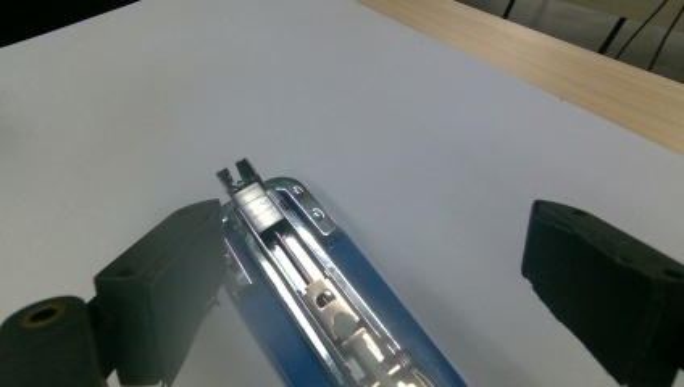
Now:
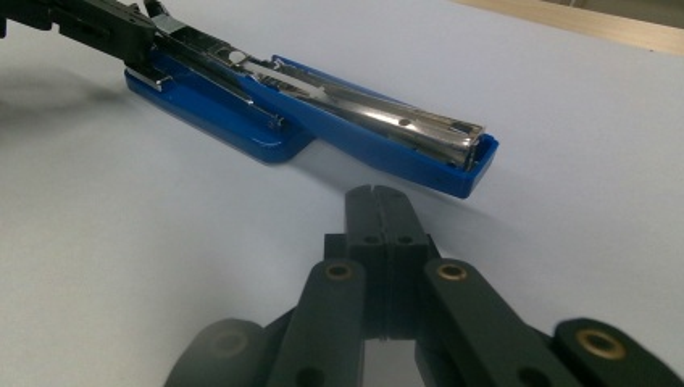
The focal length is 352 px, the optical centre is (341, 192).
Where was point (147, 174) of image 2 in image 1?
out of view
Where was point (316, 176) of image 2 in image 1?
out of view
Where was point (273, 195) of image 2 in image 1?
out of view
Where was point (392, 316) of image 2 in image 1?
out of view
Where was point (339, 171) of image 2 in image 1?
out of view
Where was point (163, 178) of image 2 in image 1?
out of view
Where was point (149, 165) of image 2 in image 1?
out of view
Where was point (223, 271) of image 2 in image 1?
out of view
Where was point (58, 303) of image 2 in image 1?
out of view
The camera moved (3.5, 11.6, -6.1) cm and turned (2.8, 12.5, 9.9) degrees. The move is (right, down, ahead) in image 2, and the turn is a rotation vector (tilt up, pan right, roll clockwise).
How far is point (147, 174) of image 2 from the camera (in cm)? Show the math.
In image 1: out of view, so can't triangulate
Estimated depth ≈ 16.6 cm
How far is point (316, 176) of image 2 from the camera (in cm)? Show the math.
In image 1: out of view, so can't triangulate
Estimated depth ≈ 16.2 cm
